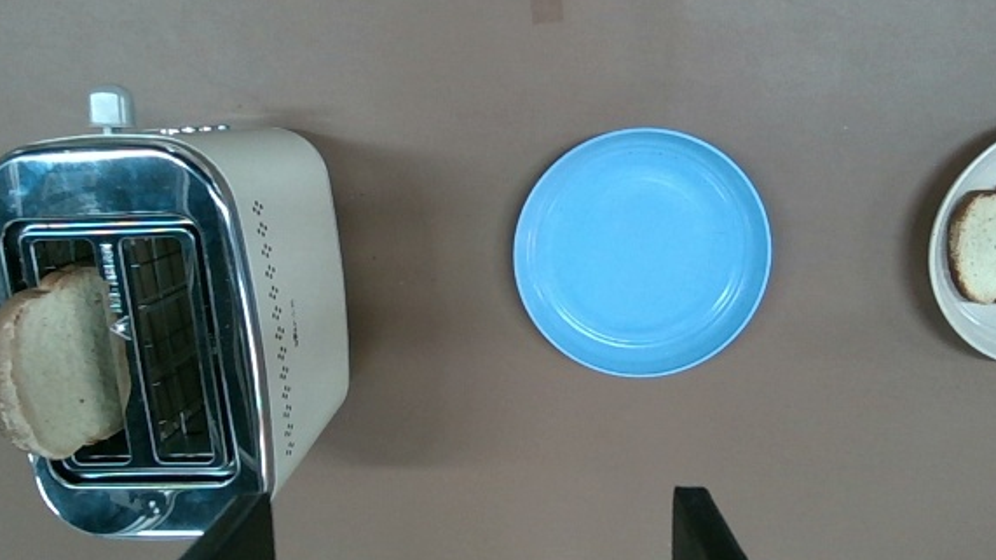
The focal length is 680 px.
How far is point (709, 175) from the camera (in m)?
0.521
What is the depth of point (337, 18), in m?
0.519
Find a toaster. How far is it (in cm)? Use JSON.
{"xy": [288, 295], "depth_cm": 43.2}
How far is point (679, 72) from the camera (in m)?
0.515
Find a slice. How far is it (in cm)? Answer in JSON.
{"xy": [58, 382], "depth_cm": 37.4}
